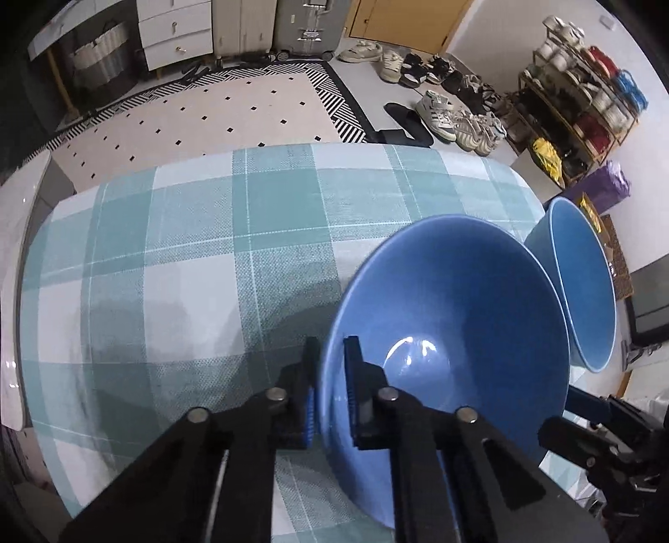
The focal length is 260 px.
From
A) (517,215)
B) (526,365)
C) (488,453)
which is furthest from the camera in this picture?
(517,215)

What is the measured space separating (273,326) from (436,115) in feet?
3.861

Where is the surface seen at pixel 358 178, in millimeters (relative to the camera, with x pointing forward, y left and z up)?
(223, -25, 91)

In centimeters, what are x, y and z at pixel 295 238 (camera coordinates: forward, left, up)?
(19.3, 2.8, 3.0)

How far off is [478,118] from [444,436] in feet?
4.575

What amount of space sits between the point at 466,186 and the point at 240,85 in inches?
43.42

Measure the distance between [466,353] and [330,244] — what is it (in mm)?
136

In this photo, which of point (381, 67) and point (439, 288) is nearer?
point (439, 288)

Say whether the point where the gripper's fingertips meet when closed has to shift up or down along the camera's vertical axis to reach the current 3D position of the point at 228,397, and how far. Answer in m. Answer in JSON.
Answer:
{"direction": "down", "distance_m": 0.047}

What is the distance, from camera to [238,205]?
7.55 inches

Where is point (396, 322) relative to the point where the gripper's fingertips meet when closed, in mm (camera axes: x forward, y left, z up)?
(30, -42, 6)

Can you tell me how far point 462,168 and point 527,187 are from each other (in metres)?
0.150

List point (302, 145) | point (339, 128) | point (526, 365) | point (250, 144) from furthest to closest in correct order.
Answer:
point (339, 128) > point (250, 144) > point (302, 145) > point (526, 365)

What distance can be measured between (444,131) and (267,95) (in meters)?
0.776

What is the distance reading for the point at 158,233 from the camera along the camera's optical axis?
17.1 centimetres

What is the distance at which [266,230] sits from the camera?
0.191 m

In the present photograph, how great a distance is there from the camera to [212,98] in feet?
2.617

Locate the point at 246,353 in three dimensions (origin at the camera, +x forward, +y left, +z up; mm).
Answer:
(161, 58, -52)

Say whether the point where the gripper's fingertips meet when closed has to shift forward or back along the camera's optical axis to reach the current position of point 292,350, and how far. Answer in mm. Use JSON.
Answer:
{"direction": "forward", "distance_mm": 38}

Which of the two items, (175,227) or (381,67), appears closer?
(175,227)

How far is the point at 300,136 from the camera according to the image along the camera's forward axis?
79.5 cm

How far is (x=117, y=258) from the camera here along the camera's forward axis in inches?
6.18

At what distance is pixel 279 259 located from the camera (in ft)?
0.610

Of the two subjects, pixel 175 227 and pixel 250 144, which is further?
pixel 250 144

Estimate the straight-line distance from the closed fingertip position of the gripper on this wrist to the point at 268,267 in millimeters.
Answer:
81

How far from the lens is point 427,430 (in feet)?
0.194

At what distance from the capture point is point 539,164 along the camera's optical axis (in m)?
0.659
